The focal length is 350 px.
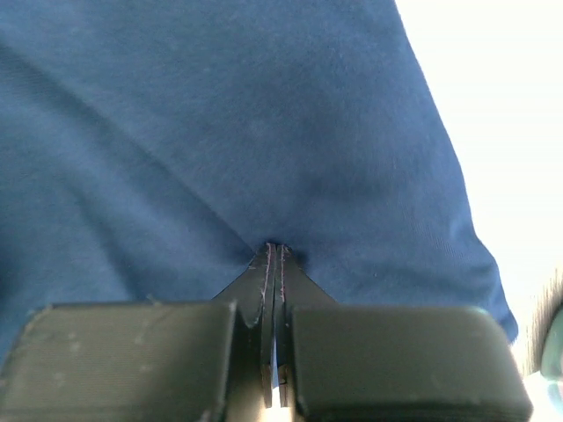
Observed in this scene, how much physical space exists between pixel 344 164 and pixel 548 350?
0.841 feet

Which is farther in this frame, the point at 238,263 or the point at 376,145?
the point at 238,263

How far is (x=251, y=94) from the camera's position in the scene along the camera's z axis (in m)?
0.103

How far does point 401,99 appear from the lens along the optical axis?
111 mm

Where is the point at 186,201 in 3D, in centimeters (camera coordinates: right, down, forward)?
(-3.3, -0.3, 11.9)

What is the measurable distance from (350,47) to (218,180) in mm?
58

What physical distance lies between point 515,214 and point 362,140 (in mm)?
129

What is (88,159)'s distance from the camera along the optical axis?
0.347 ft

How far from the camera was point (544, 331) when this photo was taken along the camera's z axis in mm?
269

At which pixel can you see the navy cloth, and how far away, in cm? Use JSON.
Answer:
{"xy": [221, 115], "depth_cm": 10.4}

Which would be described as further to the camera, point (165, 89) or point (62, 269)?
point (62, 269)

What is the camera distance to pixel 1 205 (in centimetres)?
10.6

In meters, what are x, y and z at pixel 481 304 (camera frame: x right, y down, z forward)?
(0.092, 0.044, 0.158)

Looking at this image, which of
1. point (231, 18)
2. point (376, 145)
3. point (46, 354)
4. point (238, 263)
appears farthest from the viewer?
point (238, 263)

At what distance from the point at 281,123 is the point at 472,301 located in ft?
0.398

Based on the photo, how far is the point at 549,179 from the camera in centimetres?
18.1

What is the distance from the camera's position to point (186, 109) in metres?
0.101

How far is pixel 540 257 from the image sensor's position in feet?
0.707
